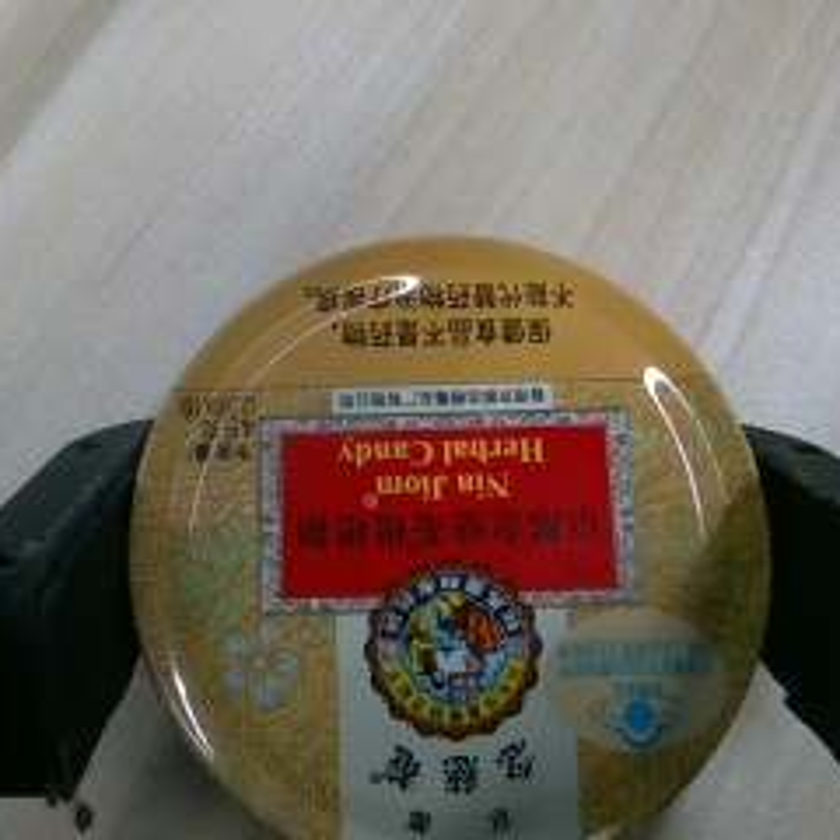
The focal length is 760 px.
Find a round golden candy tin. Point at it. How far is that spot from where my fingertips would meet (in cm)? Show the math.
Where the fingertips would meet: at (432, 470), depth ≈ 11.4 cm
Round golden candy tin: at (453, 547), depth ≈ 7.2 cm
Ahead = object depth − fingertip depth = 7.2 − 11.4 = -4.2 cm
Right of the fingertips ≈ -0.2 cm
Down from the fingertips ≈ 0.5 cm
Distance = √(ahead² + right² + down²) = √((-4.2)² + (-0.2)² + 0.5²) = 4.2 cm
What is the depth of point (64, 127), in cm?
11.7
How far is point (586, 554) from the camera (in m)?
0.072
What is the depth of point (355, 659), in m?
0.070
